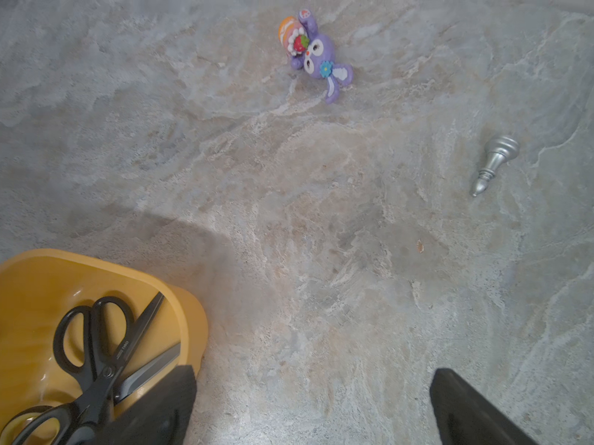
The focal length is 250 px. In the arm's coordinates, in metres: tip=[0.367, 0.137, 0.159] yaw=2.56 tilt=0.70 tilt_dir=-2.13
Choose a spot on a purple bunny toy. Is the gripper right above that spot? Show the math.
Purple bunny toy: pixel (313, 58)
Spot straight below the gripper: (316, 330)
Offset right in the image ≈ -0.004 m
Offset up in the image ≈ 0.254 m
Image right, in the arm's axes = (cos(yaw), sin(yaw)) = (cos(2.56), sin(2.56)) = (-0.836, 0.549)
Image up, in the arm's axes = (-sin(yaw), cos(yaw)) = (-0.549, -0.836)
Move = offset right × image right + offset up × image up = -0.004 × (-0.836, 0.549) + 0.254 × (-0.549, -0.836) = (-0.136, -0.215) m
Target = tip + move = (0.367, 0.137) + (-0.136, -0.215) = (0.231, -0.078) m
Distance to move = √((-0.136)² + (-0.215)²) = 0.254 m
Lined up (within 0.02 m)? 0.254 ≥ 0.02, so no
